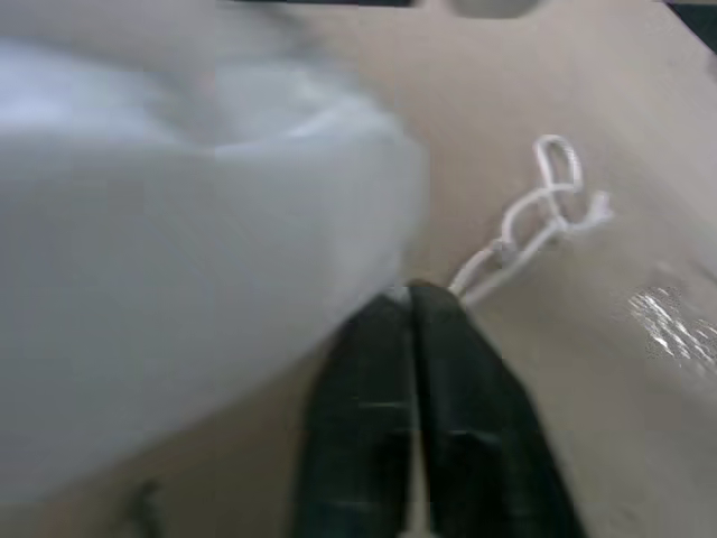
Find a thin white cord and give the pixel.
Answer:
(527,229)

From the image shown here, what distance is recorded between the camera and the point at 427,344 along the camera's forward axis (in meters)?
0.070

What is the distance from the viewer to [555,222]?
0.140 m

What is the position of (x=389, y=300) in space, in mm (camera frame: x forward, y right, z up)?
(84, 6, -6)

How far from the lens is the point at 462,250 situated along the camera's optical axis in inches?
4.63

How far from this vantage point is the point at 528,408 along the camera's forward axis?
0.208ft

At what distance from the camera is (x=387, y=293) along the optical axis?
87 millimetres

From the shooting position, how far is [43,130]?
0.116m

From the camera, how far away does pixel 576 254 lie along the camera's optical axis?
0.457 feet

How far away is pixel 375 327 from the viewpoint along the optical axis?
75mm
